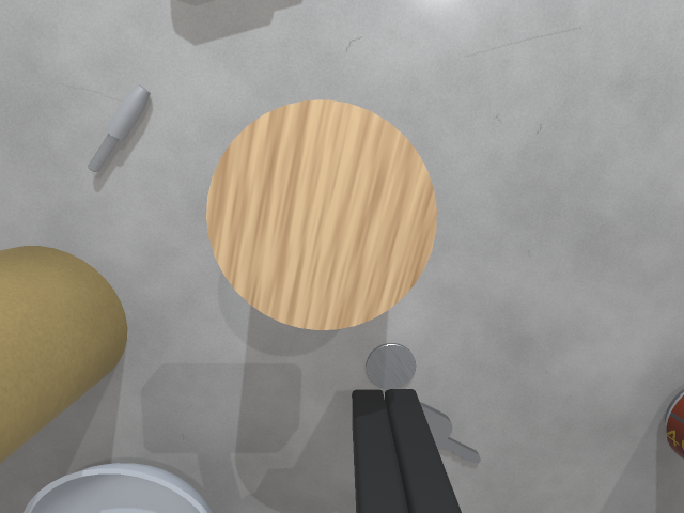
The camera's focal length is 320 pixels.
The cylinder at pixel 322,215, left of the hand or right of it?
The cylinder at pixel 322,215? left.
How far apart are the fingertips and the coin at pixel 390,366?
It's 21mm.
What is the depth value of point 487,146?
Approximately 135mm.
